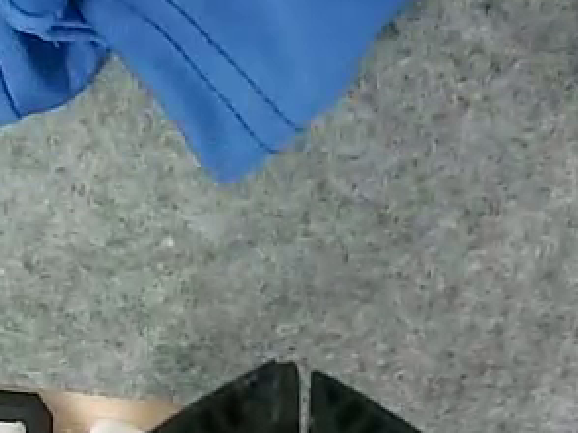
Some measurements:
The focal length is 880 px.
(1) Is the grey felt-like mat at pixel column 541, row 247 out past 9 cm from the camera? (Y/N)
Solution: Y
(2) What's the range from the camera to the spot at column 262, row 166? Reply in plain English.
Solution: From the viewpoint of this photo, the spot at column 262, row 166 is 19.9 cm away.
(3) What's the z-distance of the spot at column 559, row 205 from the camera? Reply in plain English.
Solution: The depth of the spot at column 559, row 205 is 19.8 cm.
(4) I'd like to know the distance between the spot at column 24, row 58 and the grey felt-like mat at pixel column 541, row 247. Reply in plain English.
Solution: Measured in 3D, the distance from the spot at column 24, row 58 to the grey felt-like mat at pixel column 541, row 247 is 12.1 cm.
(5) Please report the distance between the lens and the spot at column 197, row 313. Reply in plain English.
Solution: In camera coordinates, the spot at column 197, row 313 has a depth of 21.3 cm.
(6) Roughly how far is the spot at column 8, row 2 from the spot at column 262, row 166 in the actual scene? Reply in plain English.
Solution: The real-world distance between the spot at column 8, row 2 and the spot at column 262, row 166 is approximately 6.1 cm.
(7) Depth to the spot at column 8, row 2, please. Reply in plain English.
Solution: Looking through the camera, the spot at column 8, row 2 is about 18.6 cm away.
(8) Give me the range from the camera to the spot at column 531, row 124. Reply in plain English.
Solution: Measured from the camera, the spot at column 531, row 124 is 19.2 cm away.
